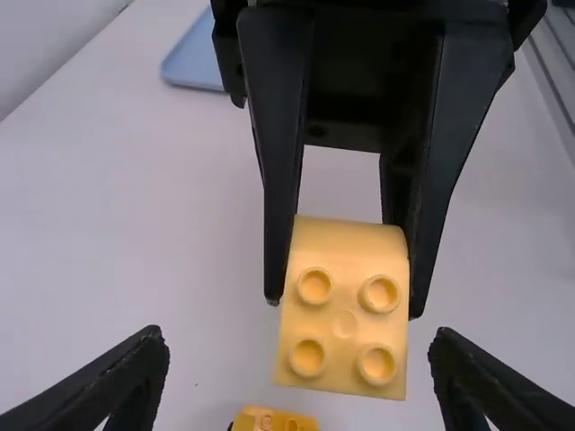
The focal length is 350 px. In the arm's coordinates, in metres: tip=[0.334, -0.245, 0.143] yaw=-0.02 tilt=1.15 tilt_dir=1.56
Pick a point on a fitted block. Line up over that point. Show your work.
Fitted block: at (346, 292)
Where the gripper would land: (297, 346)
Offset right in the image ≈ 0.013 m
Offset up in the image ≈ 0.007 m
Image right, in the arm's axes = (cos(yaw), sin(yaw)) = (cos(-0.02), sin(-0.02)) = (1.000, -0.020)
Image up, in the arm's axes = (-sin(yaw), cos(yaw)) = (0.020, 1.000)
Move = offset right · image right + offset up · image up = 0.013 · (1.000, -0.020) + 0.007 · (0.020, 1.000) = (0.013, 0.007) m
Target = tip + move = (0.334, -0.245) + (0.013, 0.007) = (0.347, -0.238) m
Distance to move = √(0.013² + 0.007²) = 0.015 m
Lined up already (within 0.02 m)? 0.015 < 0.02, so yes
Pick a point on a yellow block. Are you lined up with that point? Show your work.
Yellow block: at (256, 417)
Where the gripper would land: (297, 346)
Offset right in the image ≈ -0.027 m
Offset up in the image ≈ 0.009 m, ignoring height (the point only appears below the landing spot because of the viewpoint)
Image right, in the arm's axes = (cos(yaw), sin(yaw)) = (cos(-0.02), sin(-0.02)) = (1.000, -0.020)
Image up, in the arm's axes = (-sin(yaw), cos(yaw)) = (0.020, 1.000)
Move = offset right · image right + offset up · image up = -0.027 · (1.000, -0.020) + 0.009 · (0.020, 1.000) = (-0.027, 0.010) m
Target = tip + move = (0.334, -0.245) + (-0.027, 0.010) = (0.307, -0.235) m
Distance to move = √((-0.027)² + 0.010²) = 0.029 m
Lined up (within 0.02 m)? 0.029 ≥ 0.02, so no
